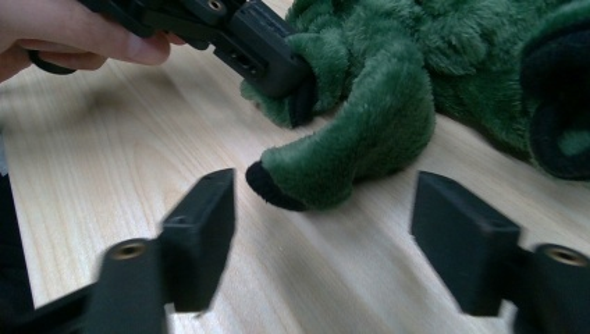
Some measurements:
Query: Check which of the spot at x=461, y=98 and the spot at x=46, y=180 is farther from the camera.
A) the spot at x=461, y=98 B) the spot at x=46, y=180
Result: B) the spot at x=46, y=180
Query: Check which of the spot at x=466, y=195 and the spot at x=80, y=198 is farther from the camera.
A) the spot at x=466, y=195 B) the spot at x=80, y=198
Result: B) the spot at x=80, y=198
Query: Check which of the spot at x=356, y=98 and the spot at x=185, y=183 is farther from the camera.
A) the spot at x=185, y=183 B) the spot at x=356, y=98
Result: A) the spot at x=185, y=183
Query: What's the spatial distance between the spot at x=185, y=183 and the spot at x=46, y=180?
A) 21.2 centimeters B) 5.6 centimeters C) 13.6 centimeters D) 8.8 centimeters
Result: D) 8.8 centimeters
Query: What's the straight distance from the spot at x=80, y=198 over to the spot at x=466, y=195?
A) 79.9 centimeters B) 17.9 centimeters C) 29.5 centimeters D) 48.5 centimeters
Result: B) 17.9 centimeters
Query: What is the depth value of the spot at x=507, y=231?
A) 6.1 centimeters B) 3.1 centimeters C) 8.7 centimeters D) 4.4 centimeters
Result: A) 6.1 centimeters
Query: The spot at x=356, y=98 is how far from the spot at x=507, y=231?
A) 26.0 centimeters B) 6.8 centimeters C) 13.3 centimeters
Result: B) 6.8 centimeters
